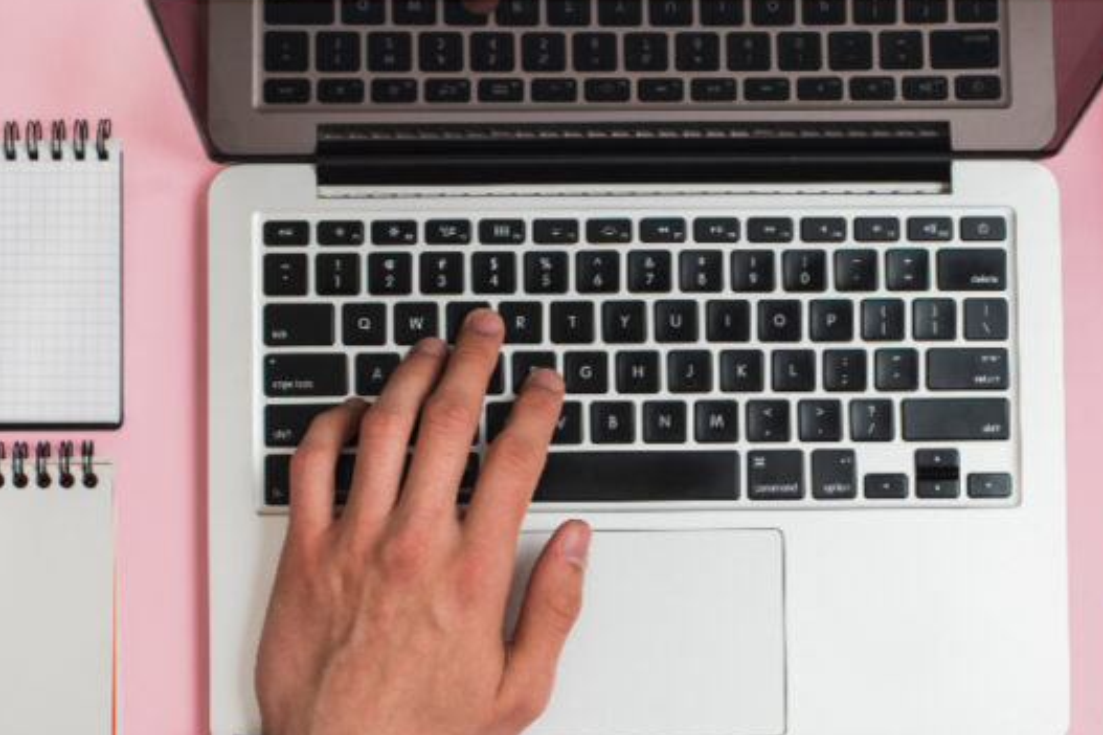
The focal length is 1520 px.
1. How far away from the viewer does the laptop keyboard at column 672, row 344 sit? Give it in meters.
Looking through the camera, the laptop keyboard at column 672, row 344 is about 0.548 m away.
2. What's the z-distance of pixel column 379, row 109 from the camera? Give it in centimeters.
In camera coordinates, pixel column 379, row 109 has a depth of 53.4 cm.
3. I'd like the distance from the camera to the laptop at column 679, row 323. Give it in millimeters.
The camera sees the laptop at column 679, row 323 at a depth of 548 mm.
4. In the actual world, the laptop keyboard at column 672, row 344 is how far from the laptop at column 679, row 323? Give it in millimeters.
distance from the laptop keyboard at column 672, row 344 to the laptop at column 679, row 323 is roughly 7 mm
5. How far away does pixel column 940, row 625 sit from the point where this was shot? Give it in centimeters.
Pixel column 940, row 625 sits 54.9 cm from the camera.
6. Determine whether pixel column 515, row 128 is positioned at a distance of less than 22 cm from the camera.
No.
